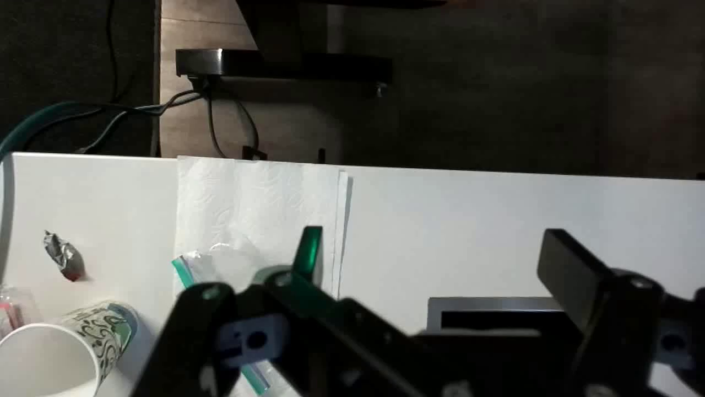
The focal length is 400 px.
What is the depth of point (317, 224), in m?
0.46
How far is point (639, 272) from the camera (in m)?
0.51
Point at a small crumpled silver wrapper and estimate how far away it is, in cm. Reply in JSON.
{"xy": [63, 256], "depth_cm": 43.6}
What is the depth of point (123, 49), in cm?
118.8
